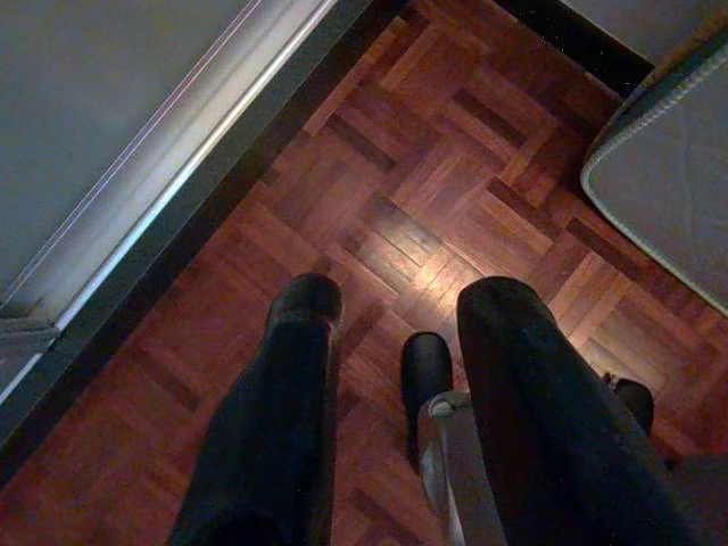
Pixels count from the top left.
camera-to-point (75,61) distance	37.4 cm
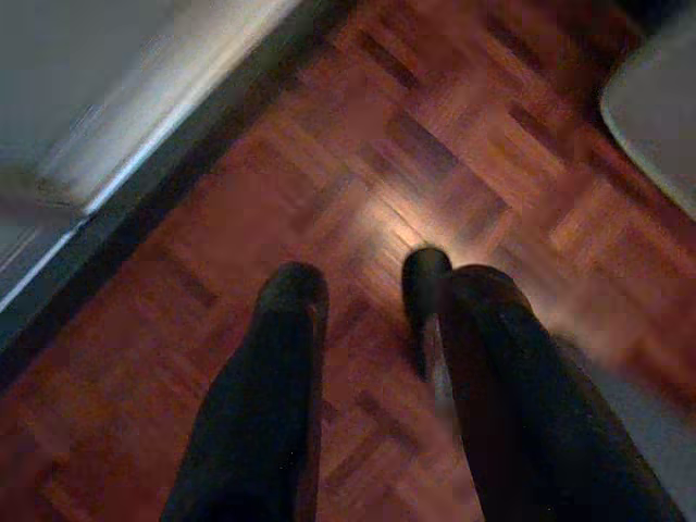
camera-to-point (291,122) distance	63.0 cm
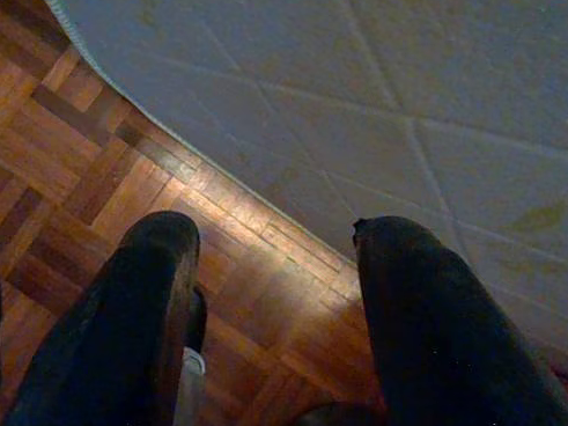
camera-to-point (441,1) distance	12.3 cm
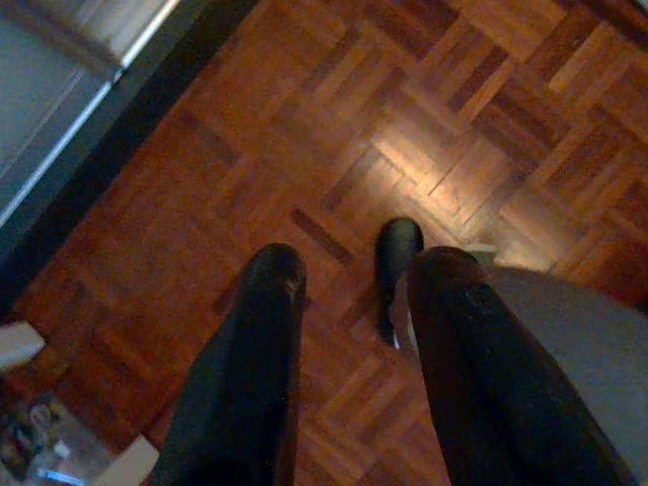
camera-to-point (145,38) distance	54.4 cm
